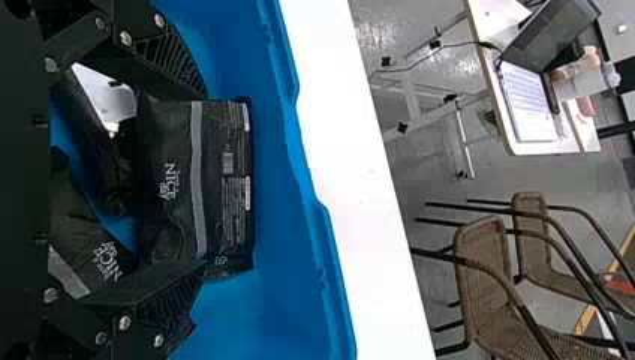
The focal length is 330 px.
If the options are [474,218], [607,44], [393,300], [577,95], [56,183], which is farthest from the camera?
[607,44]

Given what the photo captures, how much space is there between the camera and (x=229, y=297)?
244mm

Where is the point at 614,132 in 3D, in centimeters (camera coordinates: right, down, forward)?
(315.9, -49.4, 348.9)

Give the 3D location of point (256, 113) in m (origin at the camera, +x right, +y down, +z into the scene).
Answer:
(-0.051, -0.050, 0.251)

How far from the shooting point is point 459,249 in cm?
108.6

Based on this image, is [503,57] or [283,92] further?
[503,57]

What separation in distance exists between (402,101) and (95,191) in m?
1.831

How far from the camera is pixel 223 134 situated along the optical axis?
0.718 feet

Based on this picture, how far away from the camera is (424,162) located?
6.173 ft

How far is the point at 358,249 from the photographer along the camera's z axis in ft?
1.150

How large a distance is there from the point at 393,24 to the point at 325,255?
2.123 m

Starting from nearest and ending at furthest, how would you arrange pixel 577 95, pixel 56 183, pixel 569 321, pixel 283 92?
pixel 56 183 → pixel 283 92 → pixel 577 95 → pixel 569 321

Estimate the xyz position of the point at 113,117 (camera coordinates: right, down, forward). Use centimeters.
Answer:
(-12.8, -3.7, 19.6)

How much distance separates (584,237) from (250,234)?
16.166 feet

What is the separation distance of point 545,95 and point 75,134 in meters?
1.363

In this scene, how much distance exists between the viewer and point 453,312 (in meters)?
1.767

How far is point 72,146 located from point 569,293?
171.8cm

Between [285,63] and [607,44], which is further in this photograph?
[607,44]

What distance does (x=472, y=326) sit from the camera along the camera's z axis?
1081 millimetres

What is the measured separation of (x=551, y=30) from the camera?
3.042 feet

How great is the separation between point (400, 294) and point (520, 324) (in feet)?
3.720

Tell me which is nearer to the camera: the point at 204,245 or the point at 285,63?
the point at 204,245

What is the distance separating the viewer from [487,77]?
890 mm
